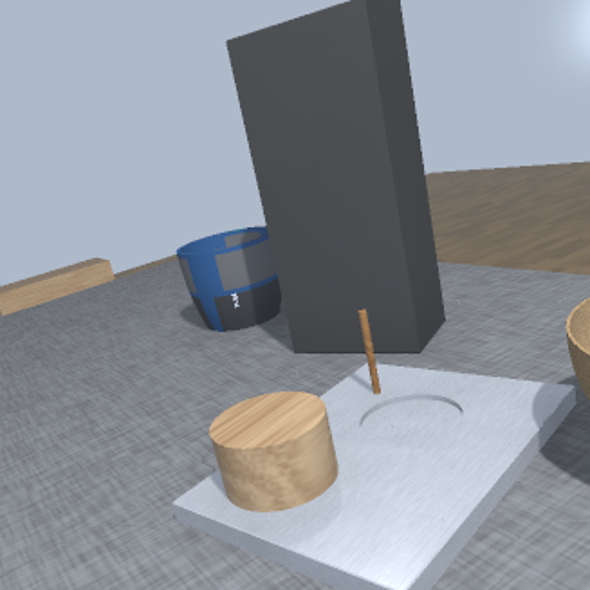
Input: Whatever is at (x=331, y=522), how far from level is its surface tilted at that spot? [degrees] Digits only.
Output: 0
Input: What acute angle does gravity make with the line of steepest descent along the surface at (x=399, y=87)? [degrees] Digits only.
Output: 0
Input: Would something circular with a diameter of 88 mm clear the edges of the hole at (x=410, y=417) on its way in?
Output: No.
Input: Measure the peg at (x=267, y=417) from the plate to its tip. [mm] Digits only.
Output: 30
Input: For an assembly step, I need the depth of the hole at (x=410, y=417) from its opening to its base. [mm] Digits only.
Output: 3
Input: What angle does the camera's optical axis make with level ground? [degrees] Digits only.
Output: 15
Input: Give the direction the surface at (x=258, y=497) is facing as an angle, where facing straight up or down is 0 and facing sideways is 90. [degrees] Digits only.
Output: 90
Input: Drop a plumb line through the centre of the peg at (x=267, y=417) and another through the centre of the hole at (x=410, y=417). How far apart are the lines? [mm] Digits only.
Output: 73
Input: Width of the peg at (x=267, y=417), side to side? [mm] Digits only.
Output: 52
